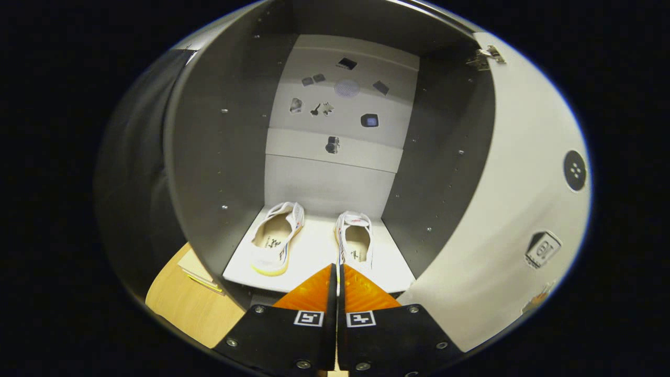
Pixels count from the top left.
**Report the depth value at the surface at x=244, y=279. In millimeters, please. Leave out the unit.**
214

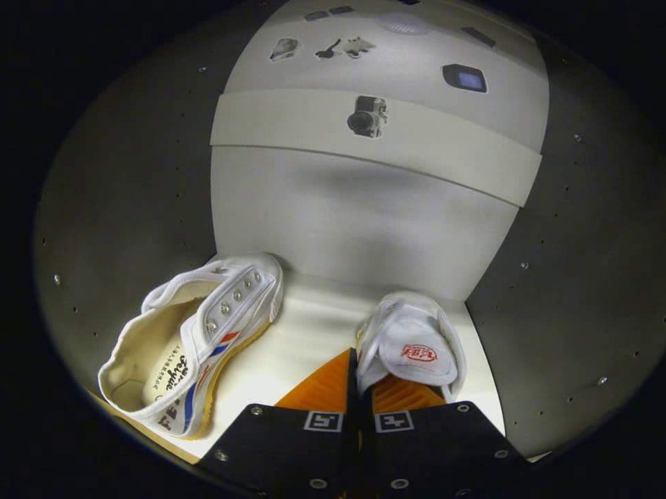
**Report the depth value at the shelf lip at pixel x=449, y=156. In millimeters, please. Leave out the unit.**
173

